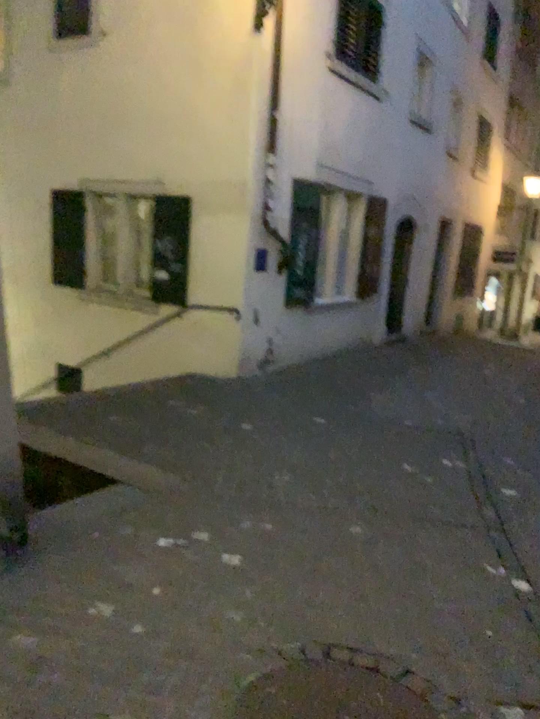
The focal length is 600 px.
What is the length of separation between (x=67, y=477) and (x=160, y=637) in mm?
2230

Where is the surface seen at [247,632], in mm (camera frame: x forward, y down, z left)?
(2416, 1129, 86)

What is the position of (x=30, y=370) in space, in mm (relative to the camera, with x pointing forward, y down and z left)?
(3020, 96, 1196)

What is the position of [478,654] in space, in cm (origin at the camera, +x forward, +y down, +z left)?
(244, 123, -85)

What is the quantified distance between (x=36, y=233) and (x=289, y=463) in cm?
259

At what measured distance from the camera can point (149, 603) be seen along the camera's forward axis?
2572 millimetres

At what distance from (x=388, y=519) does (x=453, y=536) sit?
40 centimetres

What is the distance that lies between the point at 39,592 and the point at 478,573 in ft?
7.28

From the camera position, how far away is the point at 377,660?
2.30 meters

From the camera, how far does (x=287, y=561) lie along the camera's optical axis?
10.1 feet

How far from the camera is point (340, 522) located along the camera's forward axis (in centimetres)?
371

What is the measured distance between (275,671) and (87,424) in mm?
3137

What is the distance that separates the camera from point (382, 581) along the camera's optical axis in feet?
9.86

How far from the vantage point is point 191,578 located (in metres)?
2.83

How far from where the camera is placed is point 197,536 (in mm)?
3293

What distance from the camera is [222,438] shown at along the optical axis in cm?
495

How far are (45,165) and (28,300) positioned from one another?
2.29 ft

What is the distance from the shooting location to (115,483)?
4082 mm
